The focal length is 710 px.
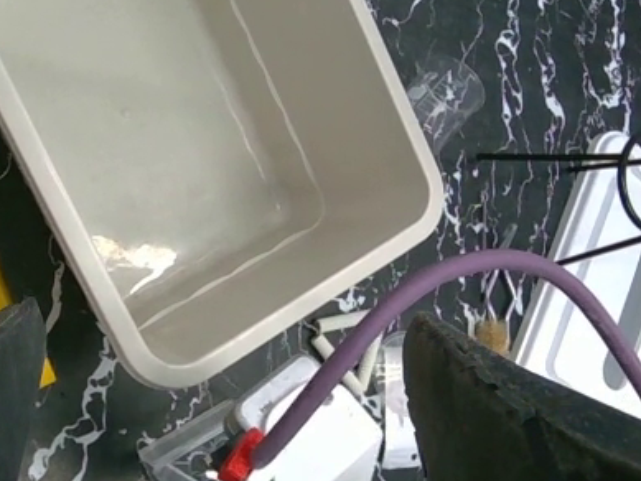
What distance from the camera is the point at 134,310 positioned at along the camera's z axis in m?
0.454

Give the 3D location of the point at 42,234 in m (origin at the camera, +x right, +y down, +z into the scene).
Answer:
(-0.181, -0.004, 0.444)

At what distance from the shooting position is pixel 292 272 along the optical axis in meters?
0.421

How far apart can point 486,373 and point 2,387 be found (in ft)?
0.264

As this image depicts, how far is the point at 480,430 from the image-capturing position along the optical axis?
10.7 centimetres

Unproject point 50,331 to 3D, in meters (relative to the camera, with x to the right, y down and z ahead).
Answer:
(-0.175, 0.059, 0.444)

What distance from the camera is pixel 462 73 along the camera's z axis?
24.73 inches

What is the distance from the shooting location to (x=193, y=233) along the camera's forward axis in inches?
19.52

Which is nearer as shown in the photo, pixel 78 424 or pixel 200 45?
pixel 78 424

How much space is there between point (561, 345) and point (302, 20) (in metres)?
0.391

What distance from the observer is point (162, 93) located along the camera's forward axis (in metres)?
0.489

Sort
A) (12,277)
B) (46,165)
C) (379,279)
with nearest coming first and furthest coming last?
(46,165) < (12,277) < (379,279)

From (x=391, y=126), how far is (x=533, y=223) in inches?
11.60

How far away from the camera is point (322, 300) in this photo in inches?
15.07

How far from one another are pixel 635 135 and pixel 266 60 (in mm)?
435

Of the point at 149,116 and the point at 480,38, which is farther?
the point at 480,38

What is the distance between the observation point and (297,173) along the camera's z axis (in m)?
0.510

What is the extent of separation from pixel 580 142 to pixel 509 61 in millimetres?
111

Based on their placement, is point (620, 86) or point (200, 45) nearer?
point (200, 45)

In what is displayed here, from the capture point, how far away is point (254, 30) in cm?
47.7

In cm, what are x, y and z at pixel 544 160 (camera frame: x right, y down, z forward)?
(20.4, -7.4, 68.6)

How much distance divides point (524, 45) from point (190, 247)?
1.264ft

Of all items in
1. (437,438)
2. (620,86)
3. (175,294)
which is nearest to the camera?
(437,438)
